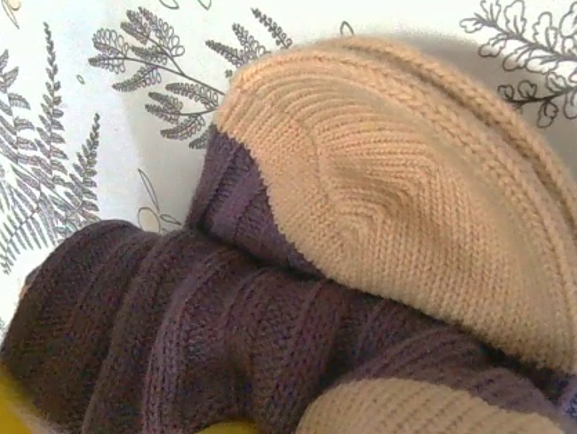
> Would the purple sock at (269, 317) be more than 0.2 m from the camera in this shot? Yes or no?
no
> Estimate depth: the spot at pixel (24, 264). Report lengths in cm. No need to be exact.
Close to 19 cm.
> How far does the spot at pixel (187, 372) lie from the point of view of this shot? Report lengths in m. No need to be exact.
Roughly 0.09 m.
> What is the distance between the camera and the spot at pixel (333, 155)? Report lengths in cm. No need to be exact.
I'd estimate 9 cm.
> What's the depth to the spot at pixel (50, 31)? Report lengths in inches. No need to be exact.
About 6 in from the camera.
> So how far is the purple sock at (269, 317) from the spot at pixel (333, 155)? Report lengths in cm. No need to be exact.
About 3 cm apart.
